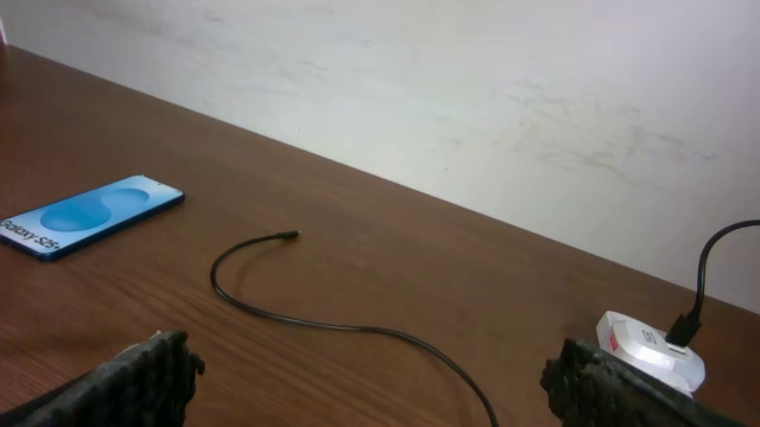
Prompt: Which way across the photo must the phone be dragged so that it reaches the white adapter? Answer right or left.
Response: Right

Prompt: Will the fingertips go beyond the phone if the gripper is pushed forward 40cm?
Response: Yes

